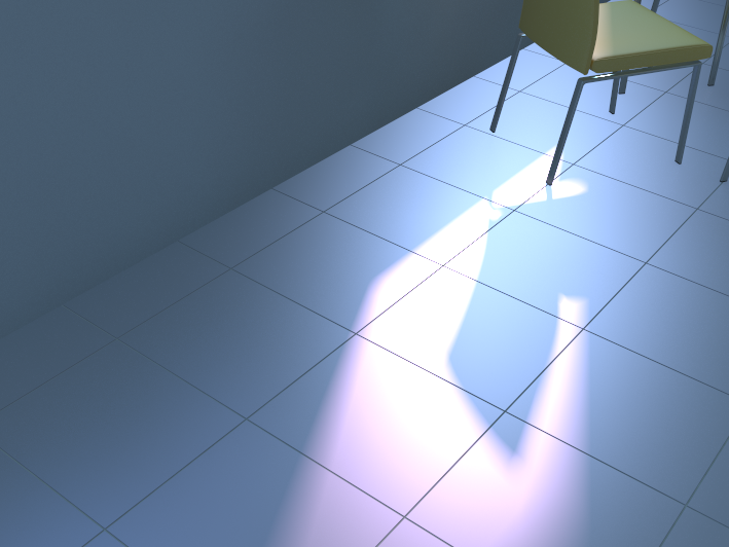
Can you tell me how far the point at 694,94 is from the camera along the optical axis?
2.63m

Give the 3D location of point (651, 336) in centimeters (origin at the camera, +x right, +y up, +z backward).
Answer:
(66, -14, -208)

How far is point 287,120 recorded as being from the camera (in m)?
2.49

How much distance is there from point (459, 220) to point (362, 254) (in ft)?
1.03

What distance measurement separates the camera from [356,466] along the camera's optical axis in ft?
5.64

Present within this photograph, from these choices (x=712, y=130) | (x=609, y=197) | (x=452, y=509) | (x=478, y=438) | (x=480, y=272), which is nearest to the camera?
(x=452, y=509)

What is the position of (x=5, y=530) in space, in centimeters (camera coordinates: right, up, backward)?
(-62, -44, -157)

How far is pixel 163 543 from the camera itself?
1.56 metres

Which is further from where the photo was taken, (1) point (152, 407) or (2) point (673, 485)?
(1) point (152, 407)

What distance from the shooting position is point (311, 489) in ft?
5.48

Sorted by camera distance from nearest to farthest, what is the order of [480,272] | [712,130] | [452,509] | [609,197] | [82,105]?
[452,509] < [82,105] < [480,272] < [609,197] < [712,130]

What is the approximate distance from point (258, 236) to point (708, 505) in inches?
49.2

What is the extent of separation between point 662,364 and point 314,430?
790 millimetres

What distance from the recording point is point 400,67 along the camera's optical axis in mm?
2845

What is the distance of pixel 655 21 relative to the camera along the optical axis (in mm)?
2683

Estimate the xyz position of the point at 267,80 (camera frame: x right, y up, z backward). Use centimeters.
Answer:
(-25, 50, -237)

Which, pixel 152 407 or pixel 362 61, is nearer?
pixel 152 407

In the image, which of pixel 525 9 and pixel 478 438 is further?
pixel 525 9

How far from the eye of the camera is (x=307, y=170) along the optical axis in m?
2.65

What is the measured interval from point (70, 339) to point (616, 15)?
1803mm

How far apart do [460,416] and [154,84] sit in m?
1.00

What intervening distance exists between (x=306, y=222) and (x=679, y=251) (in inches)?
38.5

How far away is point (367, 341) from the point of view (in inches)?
79.7
